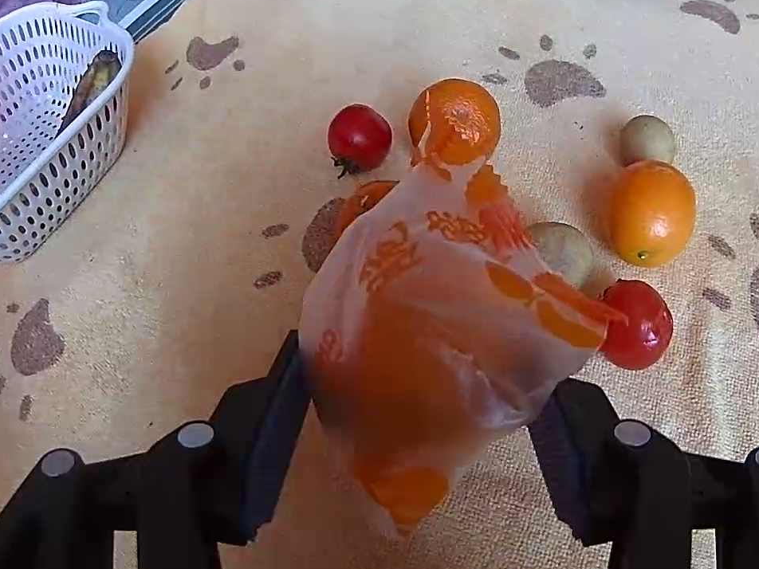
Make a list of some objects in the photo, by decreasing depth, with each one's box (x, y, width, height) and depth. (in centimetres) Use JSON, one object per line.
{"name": "red tomato", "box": [328, 104, 64, 73], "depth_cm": 21.1}
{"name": "orange fruit", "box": [408, 78, 93, 87], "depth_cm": 19.8}
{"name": "small beige round fruit", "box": [619, 115, 57, 51], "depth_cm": 19.4}
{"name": "small beige round fruit", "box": [527, 222, 68, 66], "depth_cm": 16.4}
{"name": "orange fruit", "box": [609, 160, 87, 108], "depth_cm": 16.1}
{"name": "red tomato", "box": [600, 280, 73, 91], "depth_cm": 14.2}

